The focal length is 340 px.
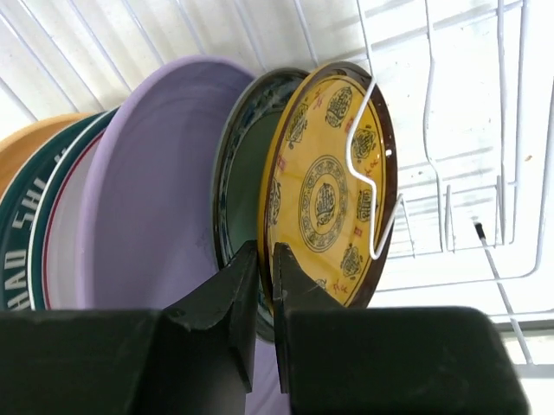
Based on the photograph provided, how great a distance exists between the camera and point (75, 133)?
0.529ft

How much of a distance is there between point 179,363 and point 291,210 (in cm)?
12.4

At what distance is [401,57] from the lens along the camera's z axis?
0.663 ft

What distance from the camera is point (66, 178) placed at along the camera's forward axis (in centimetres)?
14.1

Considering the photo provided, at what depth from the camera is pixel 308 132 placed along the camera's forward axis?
6.35 inches

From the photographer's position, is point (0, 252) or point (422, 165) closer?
point (0, 252)

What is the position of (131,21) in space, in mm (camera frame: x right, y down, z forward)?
(-95, -122, 214)

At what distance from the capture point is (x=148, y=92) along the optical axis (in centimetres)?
11.2

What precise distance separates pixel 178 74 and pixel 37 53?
0.609 feet

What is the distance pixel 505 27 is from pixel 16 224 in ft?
0.879

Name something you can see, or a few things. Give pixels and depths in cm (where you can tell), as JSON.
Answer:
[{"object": "racked yellow plate", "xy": [329, 186], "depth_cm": 19.0}, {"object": "dark green plate", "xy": [247, 156], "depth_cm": 15.4}, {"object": "lilac plate", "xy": [156, 181]}]

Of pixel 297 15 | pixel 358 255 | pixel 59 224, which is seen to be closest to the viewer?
pixel 59 224

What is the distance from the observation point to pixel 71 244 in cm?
14.1

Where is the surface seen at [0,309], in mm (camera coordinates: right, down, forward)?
(-125, 44, 150)

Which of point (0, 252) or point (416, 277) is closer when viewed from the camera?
point (0, 252)

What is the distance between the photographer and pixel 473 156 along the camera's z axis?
237 millimetres

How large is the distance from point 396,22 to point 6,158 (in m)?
0.210

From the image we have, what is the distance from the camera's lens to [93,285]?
3.76 inches
